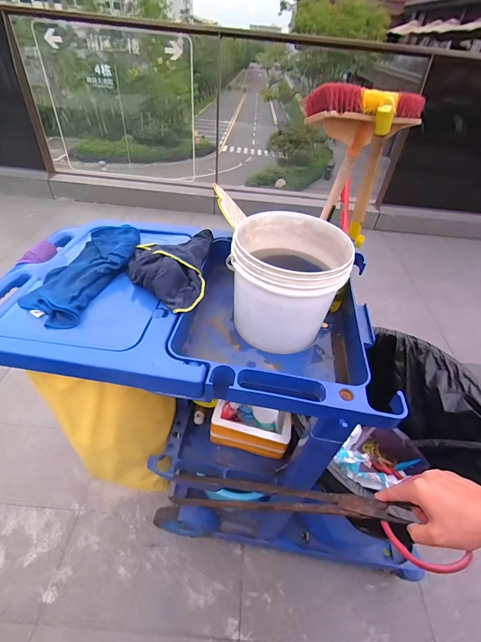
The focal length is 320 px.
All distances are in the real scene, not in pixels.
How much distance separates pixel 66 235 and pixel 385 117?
0.722m

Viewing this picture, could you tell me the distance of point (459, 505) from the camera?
34.8cm

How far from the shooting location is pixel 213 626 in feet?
3.117

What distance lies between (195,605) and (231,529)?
229 millimetres

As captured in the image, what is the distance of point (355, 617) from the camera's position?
1.017 m

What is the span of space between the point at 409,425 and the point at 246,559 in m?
0.725

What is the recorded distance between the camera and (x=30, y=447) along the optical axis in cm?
126.9

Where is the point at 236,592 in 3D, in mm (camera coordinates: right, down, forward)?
(-14, 874, 1017)

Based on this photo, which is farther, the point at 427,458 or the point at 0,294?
the point at 427,458

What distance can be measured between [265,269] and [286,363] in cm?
21.7

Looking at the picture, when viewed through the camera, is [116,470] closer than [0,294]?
No

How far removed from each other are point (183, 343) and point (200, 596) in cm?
90.5

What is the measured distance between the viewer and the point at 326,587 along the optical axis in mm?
1064

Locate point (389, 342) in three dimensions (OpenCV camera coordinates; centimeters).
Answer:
(46.3, 6.6, 97.7)

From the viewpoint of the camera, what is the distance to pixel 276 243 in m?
0.664

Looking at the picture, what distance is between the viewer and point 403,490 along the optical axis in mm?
396

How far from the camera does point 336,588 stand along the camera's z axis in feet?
3.504

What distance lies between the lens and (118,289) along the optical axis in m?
0.605

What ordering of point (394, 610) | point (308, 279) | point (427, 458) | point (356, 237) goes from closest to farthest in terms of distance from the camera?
1. point (308, 279)
2. point (356, 237)
3. point (427, 458)
4. point (394, 610)

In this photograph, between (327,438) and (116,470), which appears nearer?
(327,438)

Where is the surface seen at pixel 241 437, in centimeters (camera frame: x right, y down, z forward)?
(0.3, 29.2, 79.4)

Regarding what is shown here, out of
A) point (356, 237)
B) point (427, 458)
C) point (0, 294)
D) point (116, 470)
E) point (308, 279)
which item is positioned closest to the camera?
point (308, 279)

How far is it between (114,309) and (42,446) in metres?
1.033
